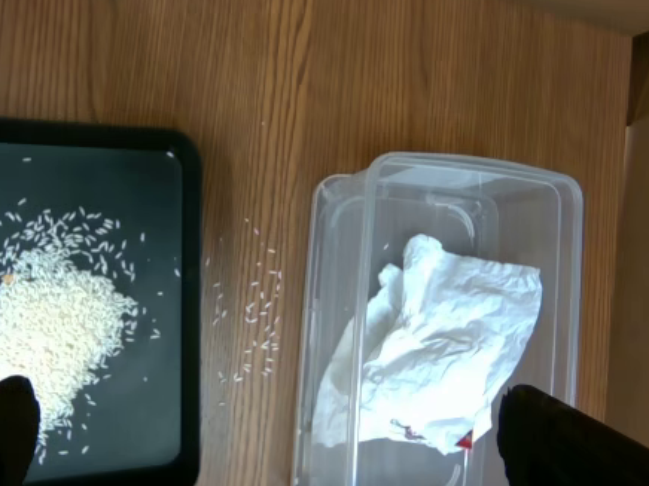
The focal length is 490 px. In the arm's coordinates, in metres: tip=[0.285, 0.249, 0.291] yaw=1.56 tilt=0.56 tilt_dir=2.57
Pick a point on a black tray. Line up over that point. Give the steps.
Black tray: at (118, 171)
Where the gripper would land: (147, 280)
Error right in the image ~ -0.023 m
Error up in the image ~ 0.084 m
Image right, in the arm's axes = (cos(yaw), sin(yaw)) = (cos(1.56), sin(1.56)) = (0.011, 1.000)
Image up, in the arm's axes = (-sin(yaw), cos(yaw)) = (-1.000, 0.011)
Move = error right * image right + error up * image up = -0.023 * (0.011, 1.000) + 0.084 * (-1.000, 0.011) = (-0.084, -0.022) m
Target = tip + move = (0.285, 0.249) + (-0.084, -0.022) = (0.201, 0.227) m
Distance to move = sqrt((-0.084)**2 + (-0.022)**2) = 0.087 m
Lined up before the move (within 0.02 m)? 0.087 >= 0.02, so no
